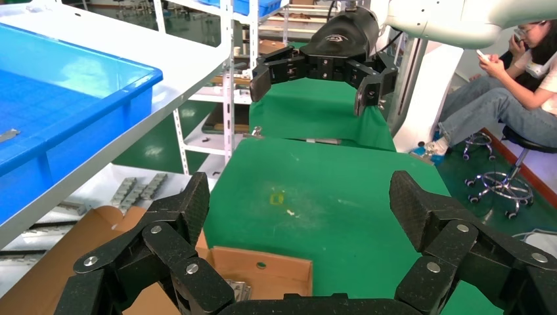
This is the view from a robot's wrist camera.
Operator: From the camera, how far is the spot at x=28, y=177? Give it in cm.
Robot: 23.9 centimeters
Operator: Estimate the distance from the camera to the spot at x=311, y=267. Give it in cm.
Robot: 47.3 centimeters
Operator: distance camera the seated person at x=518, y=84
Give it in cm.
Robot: 151.7 centimeters
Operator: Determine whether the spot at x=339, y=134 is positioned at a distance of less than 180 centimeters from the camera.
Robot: yes
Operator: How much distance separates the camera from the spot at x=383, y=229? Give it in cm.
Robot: 61.4 centimeters
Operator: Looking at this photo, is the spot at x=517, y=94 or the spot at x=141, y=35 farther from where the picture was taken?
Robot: the spot at x=517, y=94
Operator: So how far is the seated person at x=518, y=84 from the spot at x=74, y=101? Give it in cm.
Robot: 195.4 centimeters
